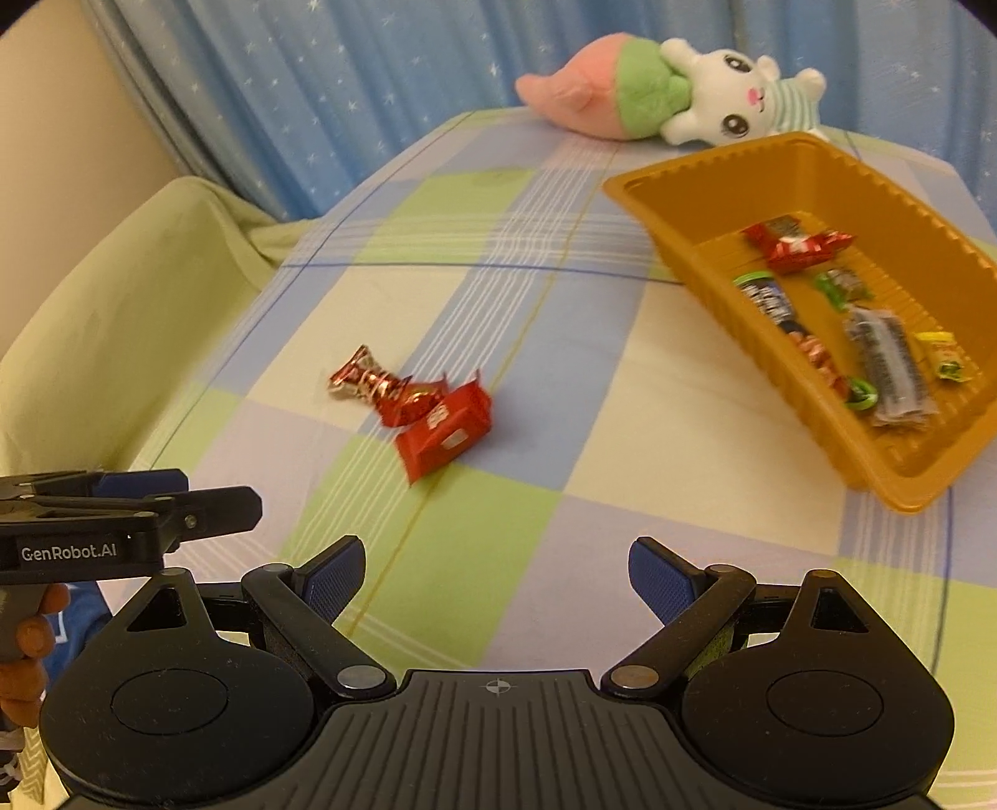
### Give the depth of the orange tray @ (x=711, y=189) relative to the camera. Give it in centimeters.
28.6 cm.

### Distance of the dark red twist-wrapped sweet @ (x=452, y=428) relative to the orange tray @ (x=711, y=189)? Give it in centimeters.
25.7 cm.

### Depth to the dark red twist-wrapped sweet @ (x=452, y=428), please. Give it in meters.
0.250 m.

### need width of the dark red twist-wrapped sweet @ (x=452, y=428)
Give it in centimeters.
3.0 cm.

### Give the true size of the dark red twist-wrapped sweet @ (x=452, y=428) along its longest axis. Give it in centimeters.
6.2 cm.

